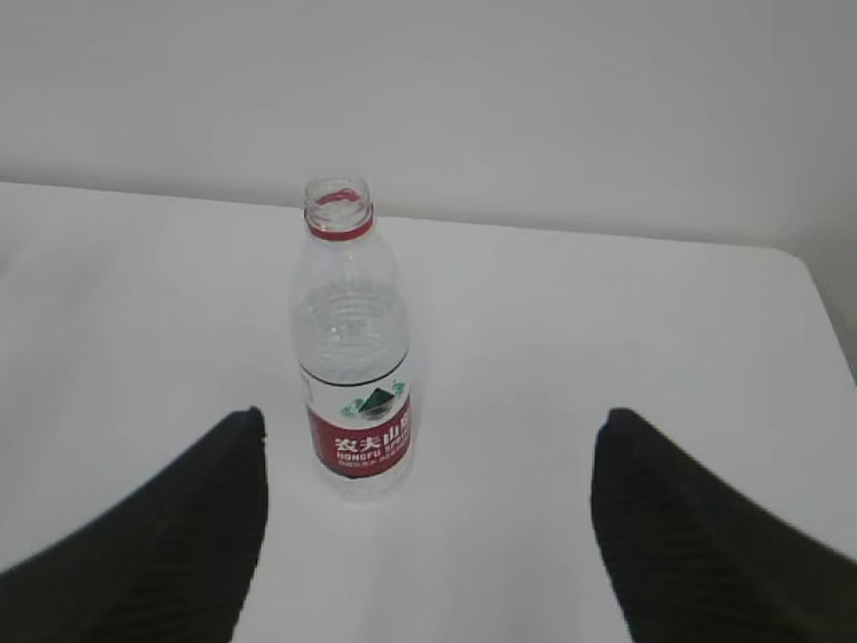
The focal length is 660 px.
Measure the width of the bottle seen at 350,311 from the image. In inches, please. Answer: 2.3 inches
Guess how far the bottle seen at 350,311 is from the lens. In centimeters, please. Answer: 31.9 centimeters
